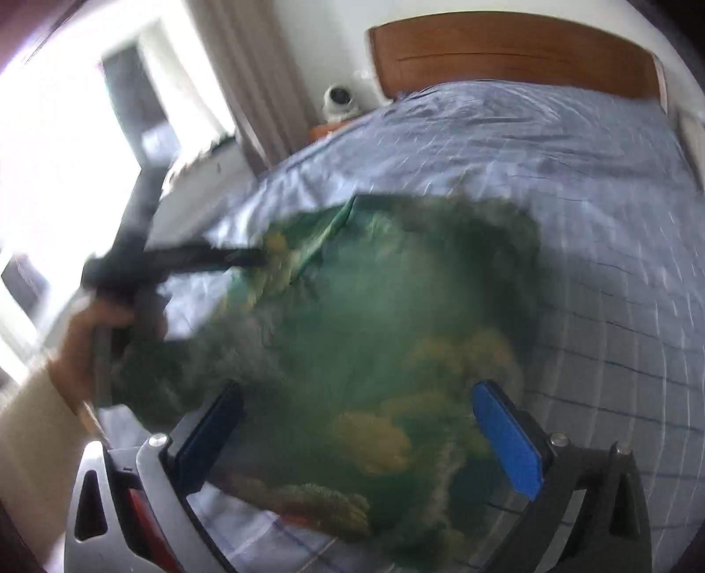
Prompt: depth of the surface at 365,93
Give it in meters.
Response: Roughly 1.551 m.

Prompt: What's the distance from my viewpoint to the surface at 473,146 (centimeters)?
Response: Somewhere near 56.2 cm.

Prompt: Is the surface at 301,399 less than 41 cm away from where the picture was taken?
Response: Yes

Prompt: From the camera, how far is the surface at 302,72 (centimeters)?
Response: That's 158.1 cm.

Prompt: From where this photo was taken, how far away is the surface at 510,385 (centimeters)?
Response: Approximately 17.0 cm.

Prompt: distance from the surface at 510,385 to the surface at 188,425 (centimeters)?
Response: Best guess: 19.7 cm.

